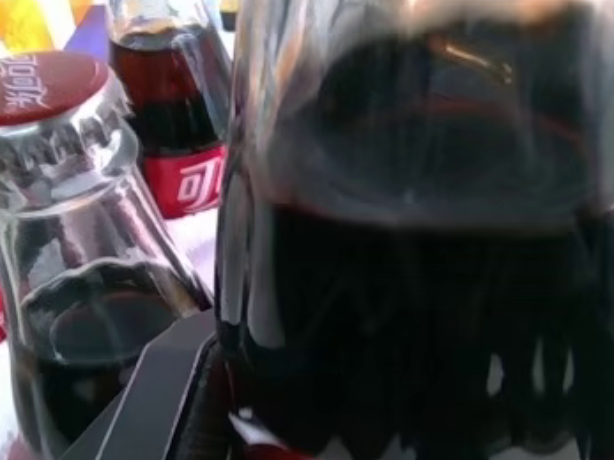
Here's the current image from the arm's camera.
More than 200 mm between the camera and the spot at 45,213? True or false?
false

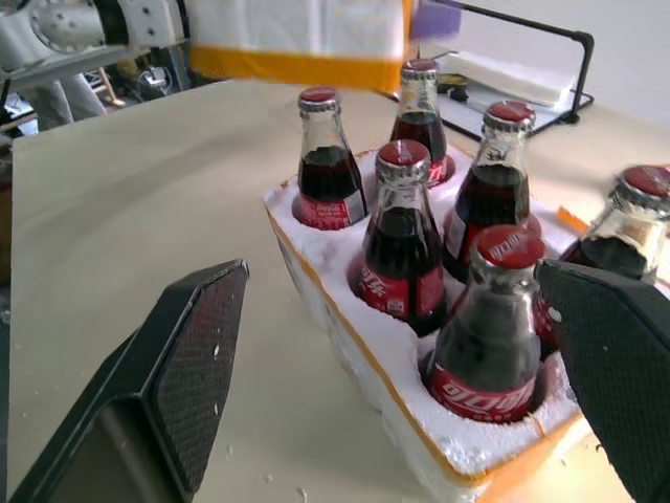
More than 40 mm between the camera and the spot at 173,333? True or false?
true

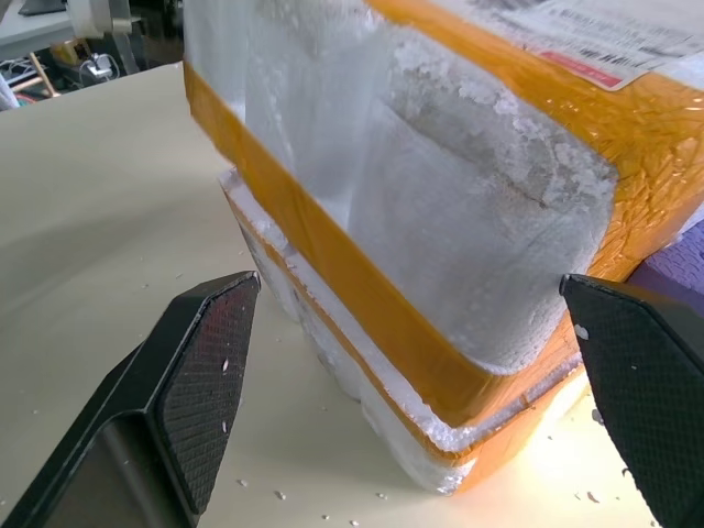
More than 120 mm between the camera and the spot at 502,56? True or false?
false

